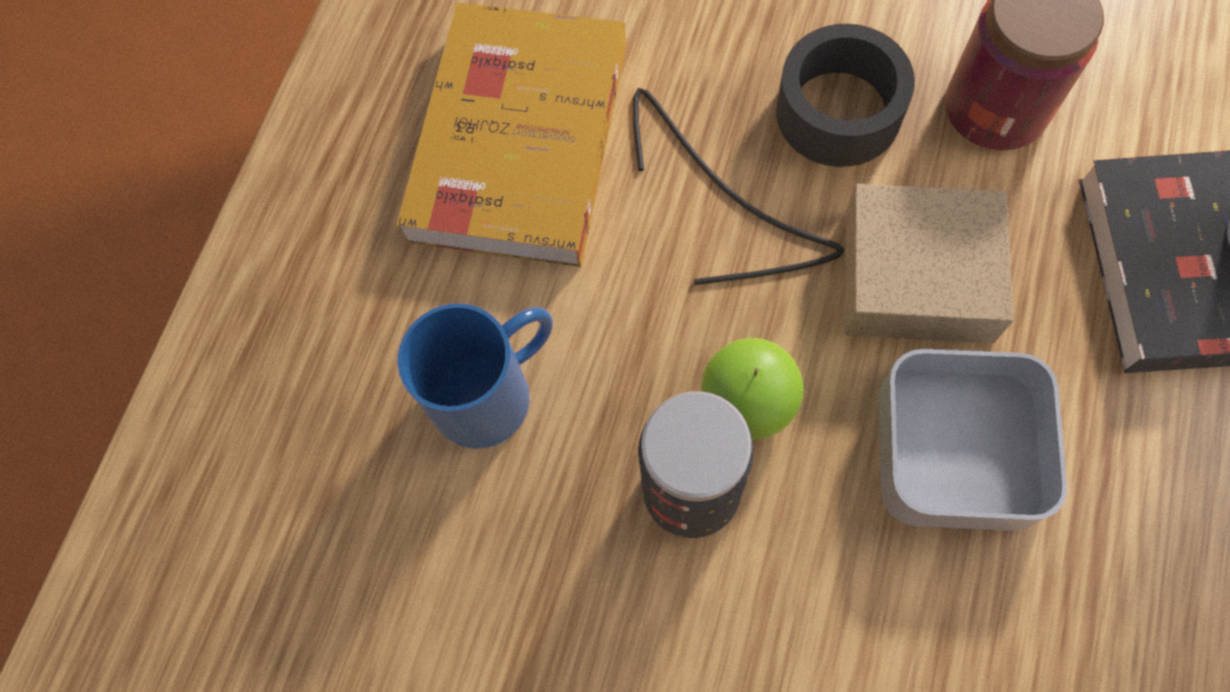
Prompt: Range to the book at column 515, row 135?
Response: About 0.818 meters from the camera.

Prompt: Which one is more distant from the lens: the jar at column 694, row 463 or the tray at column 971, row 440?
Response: The more distant is the tray.

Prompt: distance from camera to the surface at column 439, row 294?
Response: Its depth is about 0.809 meters.

